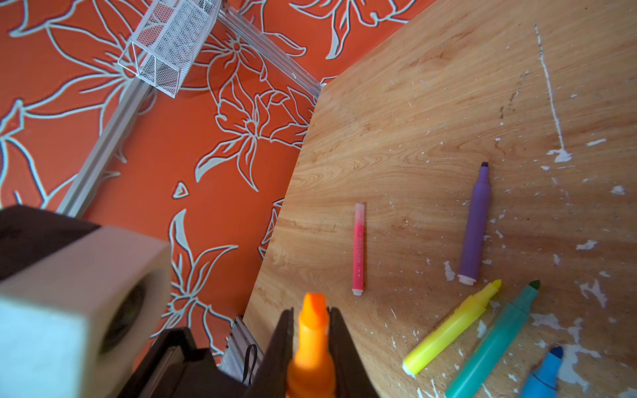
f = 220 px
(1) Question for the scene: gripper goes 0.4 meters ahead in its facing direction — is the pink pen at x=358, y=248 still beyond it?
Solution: no
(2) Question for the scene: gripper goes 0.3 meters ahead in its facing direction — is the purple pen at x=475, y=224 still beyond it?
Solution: no
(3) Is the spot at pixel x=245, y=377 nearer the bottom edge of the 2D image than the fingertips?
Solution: yes
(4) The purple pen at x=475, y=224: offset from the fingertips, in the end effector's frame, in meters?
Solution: right: 0.165 meters; down: 0.039 meters; forward: 0.128 meters
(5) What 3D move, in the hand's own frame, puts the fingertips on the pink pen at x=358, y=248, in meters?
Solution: right: 0.070 meters; down: 0.135 meters; forward: 0.209 meters
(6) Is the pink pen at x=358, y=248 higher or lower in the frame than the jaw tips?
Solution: higher
